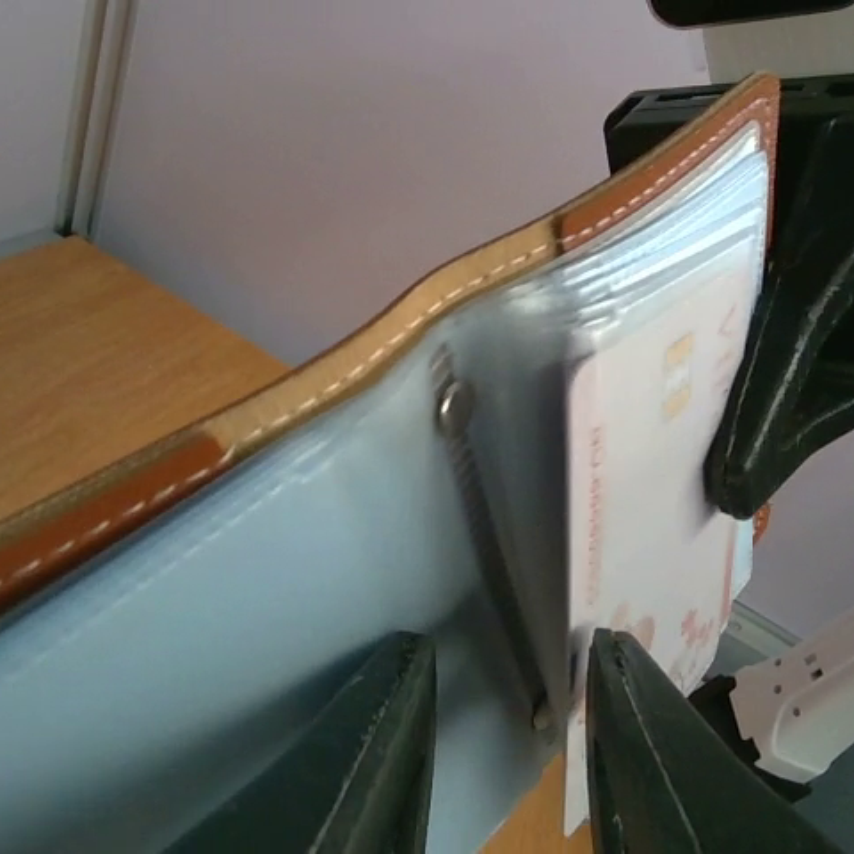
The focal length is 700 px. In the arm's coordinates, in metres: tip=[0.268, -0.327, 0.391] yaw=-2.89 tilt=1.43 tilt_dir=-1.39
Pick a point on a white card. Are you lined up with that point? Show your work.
White card: pixel (655, 552)
Where the gripper would land if lowered vertically: (509, 668)
Offset right in the image ≈ 0.018 m
Offset up in the image ≈ 0.016 m
Image right, in the arm's axes = (cos(yaw), sin(yaw)) = (cos(-2.89), sin(-2.89)) = (-0.969, -0.249)
Image up, in the arm's axes = (-sin(yaw), cos(yaw)) = (0.249, -0.969)
Move = offset right × image right + offset up × image up = 0.018 × (-0.969, -0.249) + 0.016 × (0.249, -0.969) = (-0.013, -0.020) m
Goal = tip + move = (0.268, -0.327) + (-0.013, -0.020) = (0.255, -0.347) m
Length of the move = √((-0.013)² + (-0.020)²) = 0.024 m
Lined up (within 0.02 m)? 0.024 ≥ 0.02, so no
